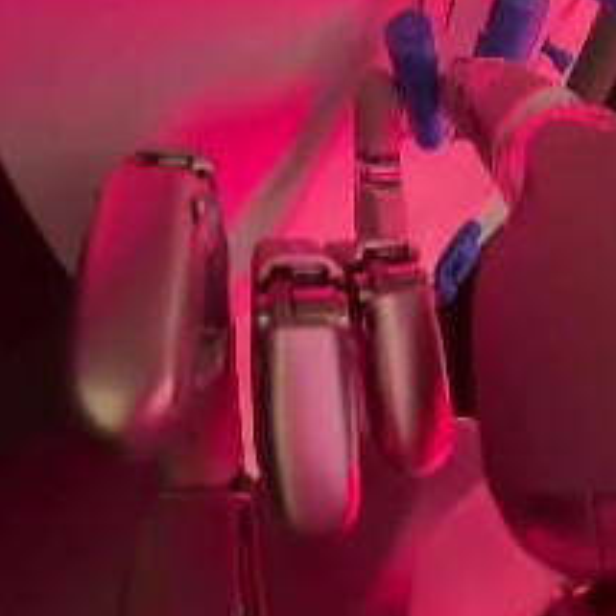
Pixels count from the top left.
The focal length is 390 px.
The range from the camera to the surface at (320, 165) is 14 centimeters.
Out of the surface at (274, 122) and the surface at (341, 214), closest to the camera is the surface at (274, 122).
Along the camera's viewing axis, the surface at (361, 70) is 12 centimeters out.
Of the surface at (246, 188) and the surface at (205, 76), the more distant from the viewpoint is the surface at (246, 188).
The distance separating the surface at (361, 70) and the surface at (280, 225) is roughly 6 centimeters.
From the viewpoint of this photo, the surface at (280, 225) is 15 centimeters away.
The real-world distance between the surface at (320, 165) and the surface at (341, 214) is approximately 3 centimeters.
